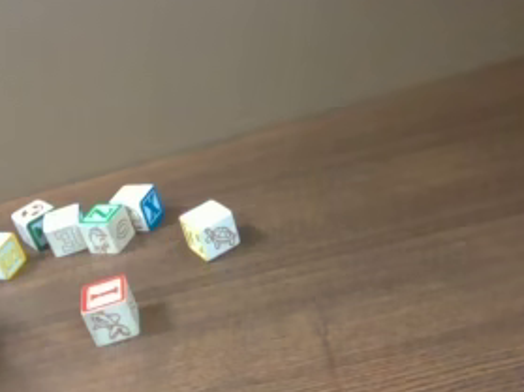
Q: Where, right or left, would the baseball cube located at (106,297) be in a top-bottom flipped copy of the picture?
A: Left
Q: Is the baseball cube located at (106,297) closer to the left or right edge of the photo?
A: Left
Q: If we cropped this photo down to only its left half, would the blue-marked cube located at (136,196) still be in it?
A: Yes
